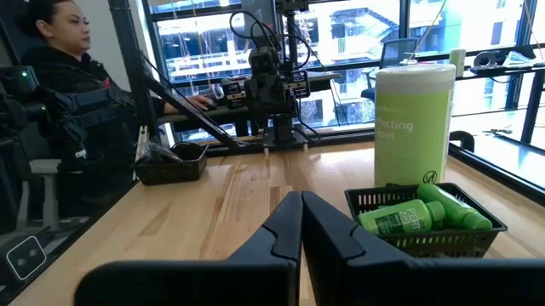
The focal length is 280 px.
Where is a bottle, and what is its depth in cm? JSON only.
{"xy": [410, 217], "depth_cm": 31.5}
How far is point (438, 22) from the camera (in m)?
3.402
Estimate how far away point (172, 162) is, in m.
0.603
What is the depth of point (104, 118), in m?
0.894
